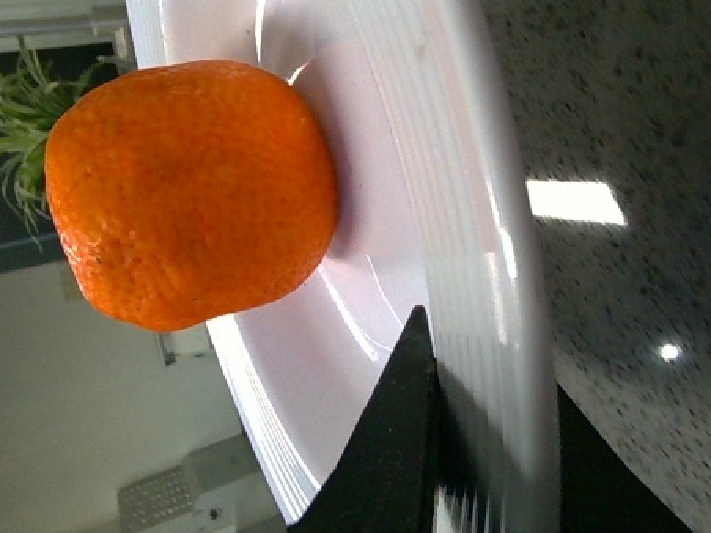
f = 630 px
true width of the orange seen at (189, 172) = 6.4 centimetres
